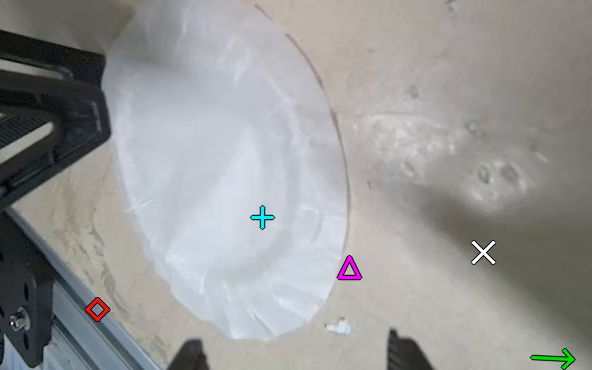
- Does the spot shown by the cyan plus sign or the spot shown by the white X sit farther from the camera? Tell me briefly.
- The spot shown by the cyan plus sign is further away.
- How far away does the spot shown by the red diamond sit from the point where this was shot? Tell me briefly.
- That's 25.8 cm.
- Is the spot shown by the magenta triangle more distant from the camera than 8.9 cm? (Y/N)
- Y
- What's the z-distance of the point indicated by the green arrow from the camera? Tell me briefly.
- I'd estimate 11.5 cm.
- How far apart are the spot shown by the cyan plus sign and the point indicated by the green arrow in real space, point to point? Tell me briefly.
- Best guess: 9.0 cm.
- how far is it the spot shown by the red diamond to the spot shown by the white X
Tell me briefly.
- Around 20.2 cm.
